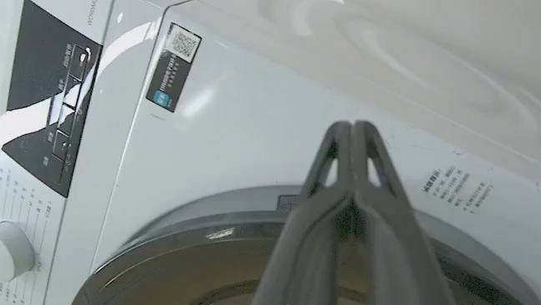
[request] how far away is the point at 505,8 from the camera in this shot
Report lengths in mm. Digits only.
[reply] 666
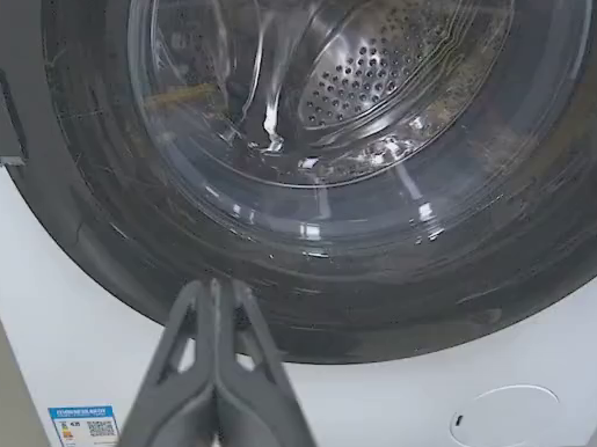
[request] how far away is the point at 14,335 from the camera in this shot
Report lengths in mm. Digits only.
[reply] 502
